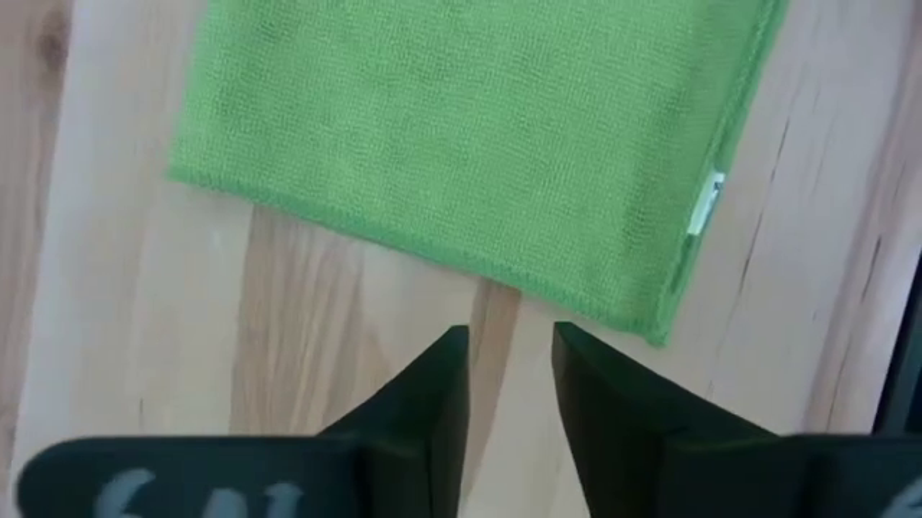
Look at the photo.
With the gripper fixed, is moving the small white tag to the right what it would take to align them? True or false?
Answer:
False
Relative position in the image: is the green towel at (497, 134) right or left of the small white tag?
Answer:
left
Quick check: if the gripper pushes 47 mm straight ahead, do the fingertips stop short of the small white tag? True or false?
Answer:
True
